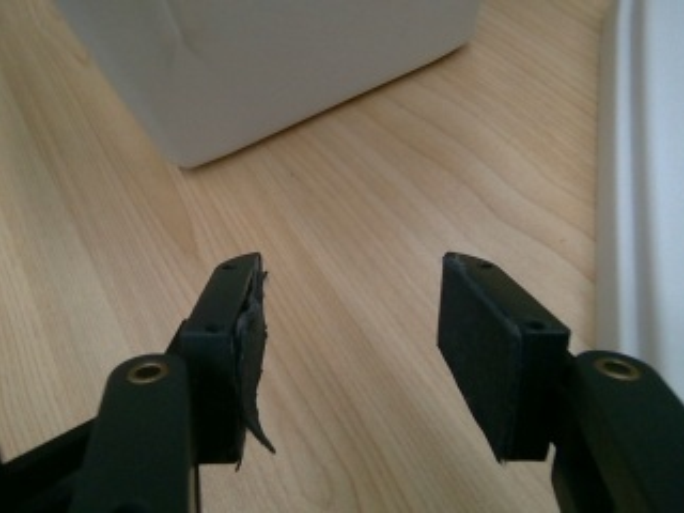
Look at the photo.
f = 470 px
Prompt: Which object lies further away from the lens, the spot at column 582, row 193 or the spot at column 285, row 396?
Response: The spot at column 582, row 193.

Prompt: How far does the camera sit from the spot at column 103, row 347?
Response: 17.2 cm.

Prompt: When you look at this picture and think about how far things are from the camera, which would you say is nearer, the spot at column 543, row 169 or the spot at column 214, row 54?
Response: The spot at column 214, row 54.

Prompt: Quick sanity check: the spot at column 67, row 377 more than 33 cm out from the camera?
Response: No.

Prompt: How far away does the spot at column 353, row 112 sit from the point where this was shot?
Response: 21.3 cm.

